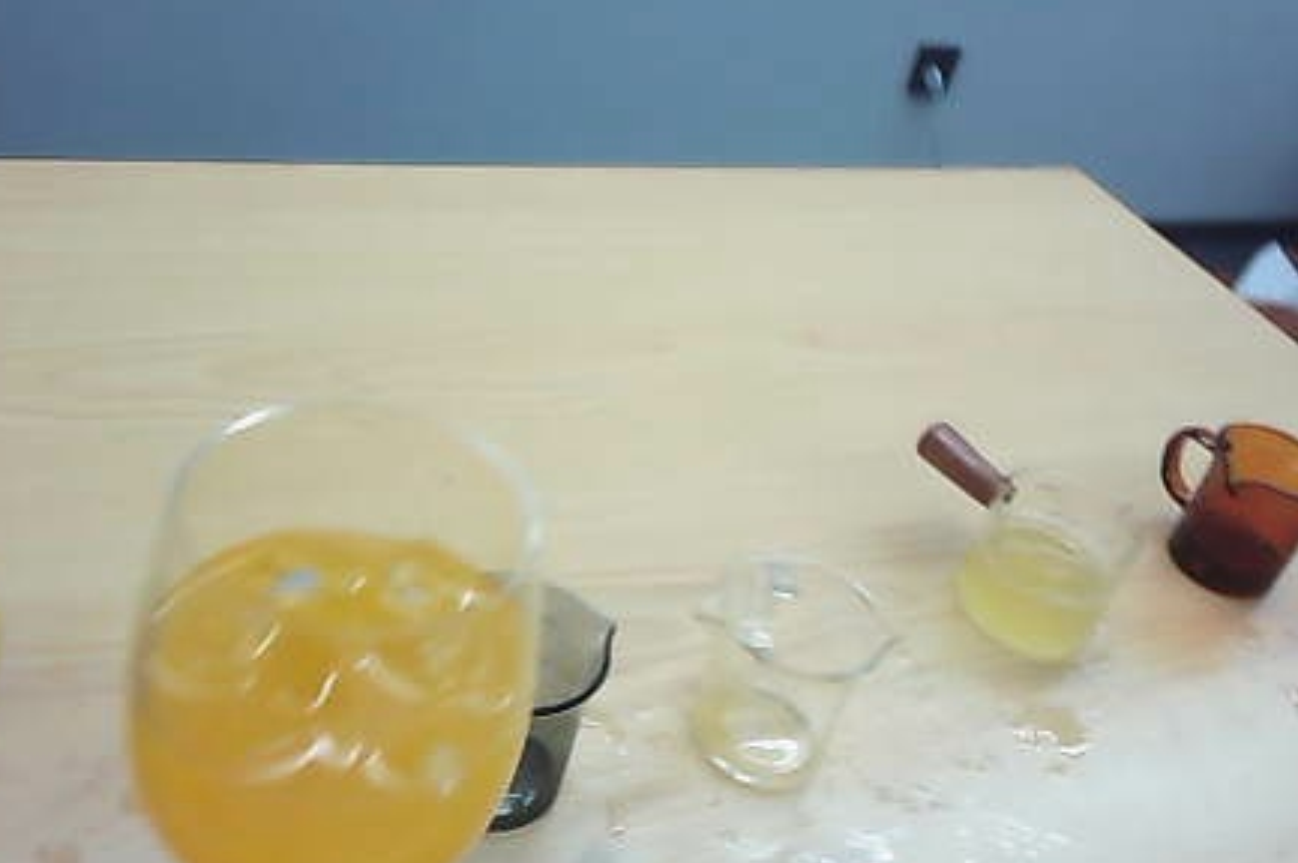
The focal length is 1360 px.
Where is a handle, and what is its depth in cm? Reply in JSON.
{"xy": [945, 450], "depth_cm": 59.5}
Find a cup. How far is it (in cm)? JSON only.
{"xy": [1266, 486], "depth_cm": 59.4}
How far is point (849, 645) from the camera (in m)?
0.54
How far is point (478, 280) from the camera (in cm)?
70.3
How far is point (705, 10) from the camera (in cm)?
206.3
